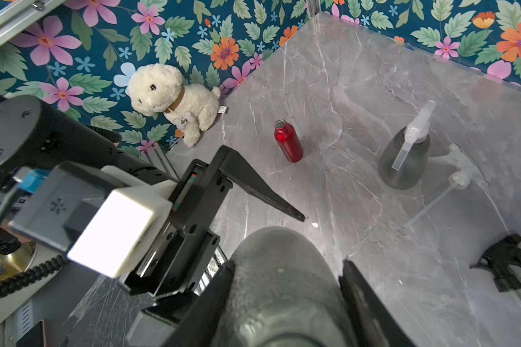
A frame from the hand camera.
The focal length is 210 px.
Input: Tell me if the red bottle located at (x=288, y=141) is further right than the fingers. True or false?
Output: true
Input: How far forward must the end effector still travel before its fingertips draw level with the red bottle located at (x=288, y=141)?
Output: Around 36.4 cm forward.
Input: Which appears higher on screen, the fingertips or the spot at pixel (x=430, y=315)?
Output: The fingertips are higher in the photo.
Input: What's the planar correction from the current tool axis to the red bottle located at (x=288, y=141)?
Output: The gripper should go 1.3 cm right and 9.6 cm down.
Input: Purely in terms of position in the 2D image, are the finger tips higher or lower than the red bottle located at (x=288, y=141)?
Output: In the 2D image, the finger tips appear lower than the red bottle located at (x=288, y=141).
